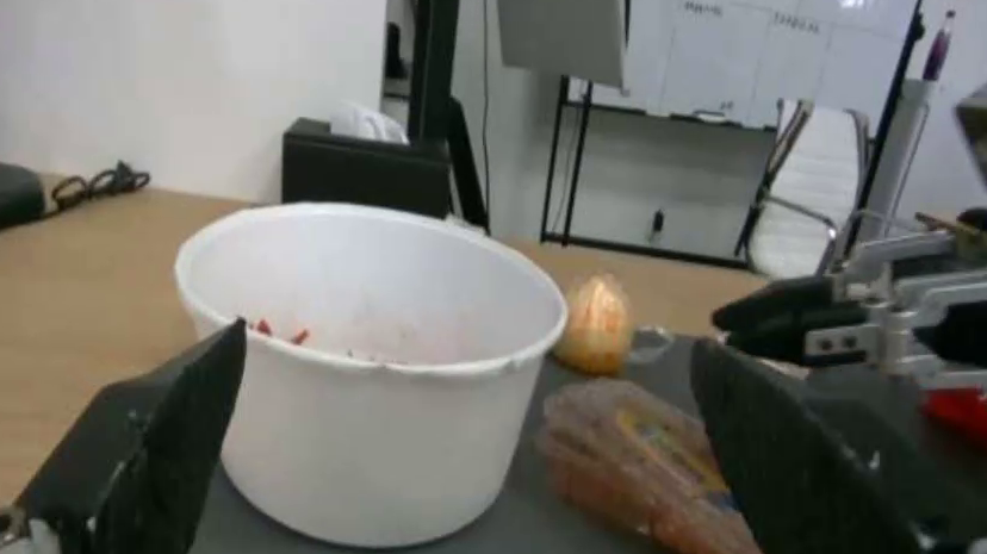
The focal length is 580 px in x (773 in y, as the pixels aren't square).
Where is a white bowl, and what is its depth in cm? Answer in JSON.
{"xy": [376, 402], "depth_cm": 26.4}
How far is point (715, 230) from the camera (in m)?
3.220
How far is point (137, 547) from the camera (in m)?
0.086
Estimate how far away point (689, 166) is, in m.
3.101
